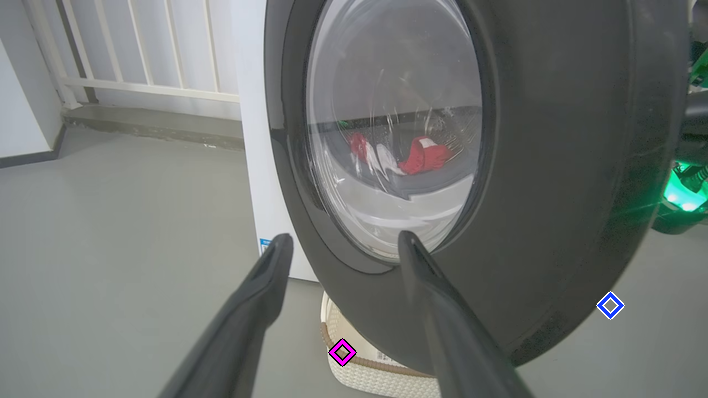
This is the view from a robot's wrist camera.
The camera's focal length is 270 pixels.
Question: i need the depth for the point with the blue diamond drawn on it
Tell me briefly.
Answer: 804 mm.

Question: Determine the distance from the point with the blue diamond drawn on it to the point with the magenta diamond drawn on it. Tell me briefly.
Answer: Roughly 920 mm.

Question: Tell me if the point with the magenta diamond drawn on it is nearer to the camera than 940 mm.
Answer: Yep.

